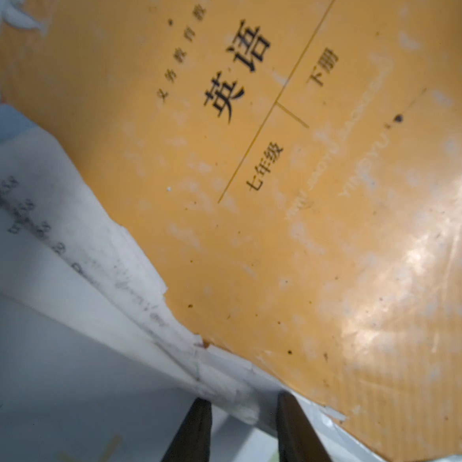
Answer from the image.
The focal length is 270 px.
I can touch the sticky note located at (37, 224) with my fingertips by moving six centimetres left, six centimetres up and one centimetre forward.
